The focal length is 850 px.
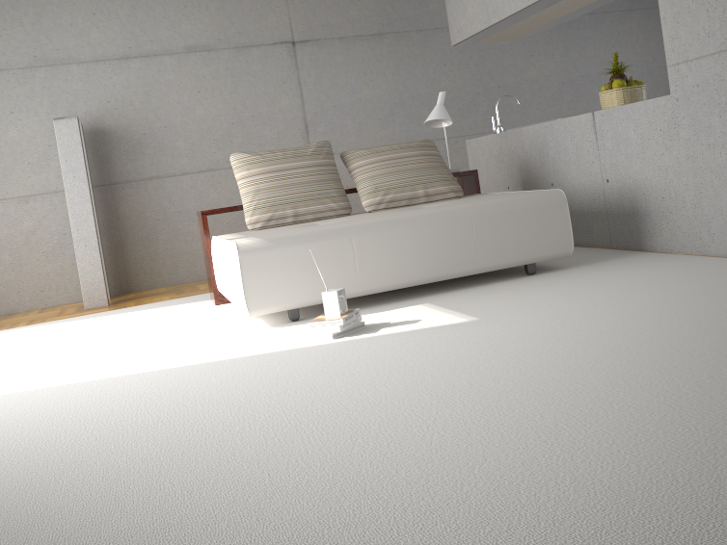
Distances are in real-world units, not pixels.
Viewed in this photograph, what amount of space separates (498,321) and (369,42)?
5.70 m

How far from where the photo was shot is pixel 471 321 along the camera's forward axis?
421cm

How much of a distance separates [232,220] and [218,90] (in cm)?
134

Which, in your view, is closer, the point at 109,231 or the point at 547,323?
the point at 547,323

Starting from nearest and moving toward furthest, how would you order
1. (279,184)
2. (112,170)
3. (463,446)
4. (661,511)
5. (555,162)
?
(661,511) < (463,446) < (279,184) < (555,162) < (112,170)

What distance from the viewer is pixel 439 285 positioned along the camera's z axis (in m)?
5.66

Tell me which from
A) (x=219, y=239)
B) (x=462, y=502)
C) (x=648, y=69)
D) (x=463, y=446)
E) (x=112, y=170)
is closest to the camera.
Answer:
(x=462, y=502)

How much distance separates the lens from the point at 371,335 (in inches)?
167

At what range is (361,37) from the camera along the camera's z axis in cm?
904

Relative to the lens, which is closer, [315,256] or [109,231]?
[315,256]

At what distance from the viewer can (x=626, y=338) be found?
332 cm

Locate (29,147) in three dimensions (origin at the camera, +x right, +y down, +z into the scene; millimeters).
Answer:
(-3205, -1205, 8290)

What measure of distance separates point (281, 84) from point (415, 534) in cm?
751

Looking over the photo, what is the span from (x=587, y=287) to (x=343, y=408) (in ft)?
7.09

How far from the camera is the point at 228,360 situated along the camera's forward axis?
13.8ft

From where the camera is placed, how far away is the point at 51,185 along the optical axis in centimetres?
836

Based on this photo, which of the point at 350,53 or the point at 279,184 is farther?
the point at 350,53

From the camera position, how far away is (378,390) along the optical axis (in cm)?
314

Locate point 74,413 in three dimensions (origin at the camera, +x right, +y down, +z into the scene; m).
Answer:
(-1.17, 0.57, 3.58)

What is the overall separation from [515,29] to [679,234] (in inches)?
128

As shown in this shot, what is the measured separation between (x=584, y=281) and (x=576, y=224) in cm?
185

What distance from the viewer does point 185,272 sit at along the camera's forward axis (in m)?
8.75

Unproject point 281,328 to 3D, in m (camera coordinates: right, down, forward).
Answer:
(-0.47, 0.32, 4.90)
